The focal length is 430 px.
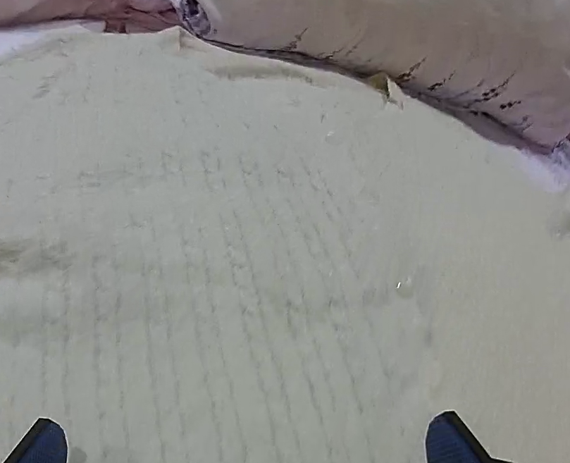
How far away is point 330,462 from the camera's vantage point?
0.137 meters

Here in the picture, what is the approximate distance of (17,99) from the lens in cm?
21.3

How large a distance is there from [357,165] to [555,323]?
17.3cm

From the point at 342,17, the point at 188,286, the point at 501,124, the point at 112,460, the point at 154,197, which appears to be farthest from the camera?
the point at 501,124

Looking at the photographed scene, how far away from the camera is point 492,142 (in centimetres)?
45.1

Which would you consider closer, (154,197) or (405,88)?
(154,197)

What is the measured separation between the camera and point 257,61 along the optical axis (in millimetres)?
328

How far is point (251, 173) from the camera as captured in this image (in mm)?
227

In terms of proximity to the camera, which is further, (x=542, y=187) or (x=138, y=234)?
(x=542, y=187)

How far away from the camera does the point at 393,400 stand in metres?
0.164

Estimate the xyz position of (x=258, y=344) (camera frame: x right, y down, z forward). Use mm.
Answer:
(-10, 42, 160)

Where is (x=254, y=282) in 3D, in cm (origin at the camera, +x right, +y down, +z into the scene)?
(-1.2, 2.1, 17.9)

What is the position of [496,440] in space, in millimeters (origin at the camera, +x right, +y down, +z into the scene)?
(103, 94, 171)

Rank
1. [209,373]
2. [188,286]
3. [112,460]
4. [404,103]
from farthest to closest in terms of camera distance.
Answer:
[404,103], [188,286], [209,373], [112,460]

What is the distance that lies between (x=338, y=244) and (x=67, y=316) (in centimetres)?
12.9

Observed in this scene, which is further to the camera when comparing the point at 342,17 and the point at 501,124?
the point at 501,124

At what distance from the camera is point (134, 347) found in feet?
0.465

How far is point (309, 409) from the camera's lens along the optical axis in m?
0.148

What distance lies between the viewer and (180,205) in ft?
0.643

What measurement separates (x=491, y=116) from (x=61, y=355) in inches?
20.73

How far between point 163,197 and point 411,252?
0.133 m

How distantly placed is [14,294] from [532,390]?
0.838 ft

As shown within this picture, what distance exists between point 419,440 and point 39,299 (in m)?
0.158
